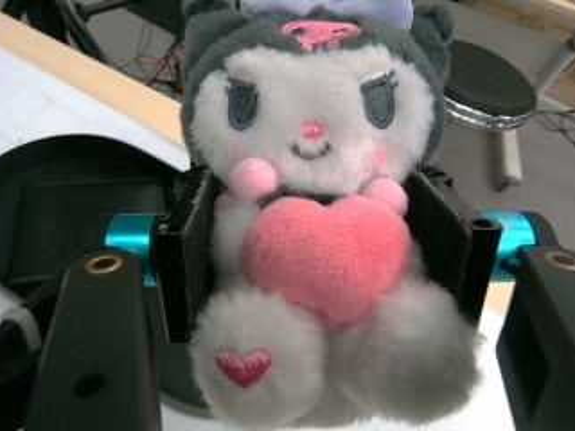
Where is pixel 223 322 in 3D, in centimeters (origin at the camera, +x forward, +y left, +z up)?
(7.8, 1.3, -2.1)

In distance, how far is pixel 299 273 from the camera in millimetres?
78

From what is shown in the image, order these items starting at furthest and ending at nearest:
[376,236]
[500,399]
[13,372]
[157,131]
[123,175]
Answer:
[157,131]
[123,175]
[500,399]
[376,236]
[13,372]

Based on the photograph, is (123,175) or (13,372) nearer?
(13,372)

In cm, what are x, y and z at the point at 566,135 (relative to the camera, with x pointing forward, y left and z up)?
(188.1, -133.1, 38.1)

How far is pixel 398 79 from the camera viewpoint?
0.313 ft

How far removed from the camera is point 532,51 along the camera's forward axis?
143.4 cm

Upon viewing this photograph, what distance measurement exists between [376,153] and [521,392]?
5.8cm

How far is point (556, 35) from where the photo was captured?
1424mm

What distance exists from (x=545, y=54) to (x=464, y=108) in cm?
87.0

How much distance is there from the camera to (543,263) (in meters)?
0.073

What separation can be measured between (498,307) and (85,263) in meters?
0.399

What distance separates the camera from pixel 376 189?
0.321ft

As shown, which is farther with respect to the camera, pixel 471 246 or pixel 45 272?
pixel 45 272

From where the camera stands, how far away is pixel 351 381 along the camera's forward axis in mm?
76

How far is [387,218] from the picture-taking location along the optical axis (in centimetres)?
8.6

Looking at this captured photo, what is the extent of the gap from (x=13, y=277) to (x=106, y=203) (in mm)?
89

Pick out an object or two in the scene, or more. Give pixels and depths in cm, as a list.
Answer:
- small plush toy (315,207): 8.5 cm
